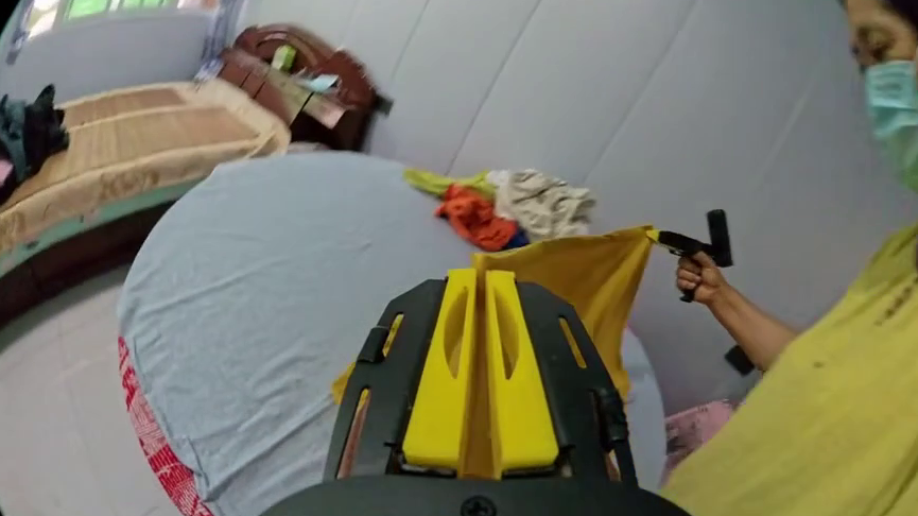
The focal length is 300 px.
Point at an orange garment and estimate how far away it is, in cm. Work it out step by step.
Position in the image: (469, 213)
Edges: (460, 236), (490, 201)
Size in pixels = sqrt((490 - 460)^2 + (236 - 201)^2) = 46 px
Physical size ≈ 16.1 cm
Depth = focal length * physical size / size in pixels = 300 * 16.1 / 46 = 105.0 cm
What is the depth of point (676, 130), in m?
1.06
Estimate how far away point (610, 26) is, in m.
0.98
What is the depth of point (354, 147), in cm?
172.6
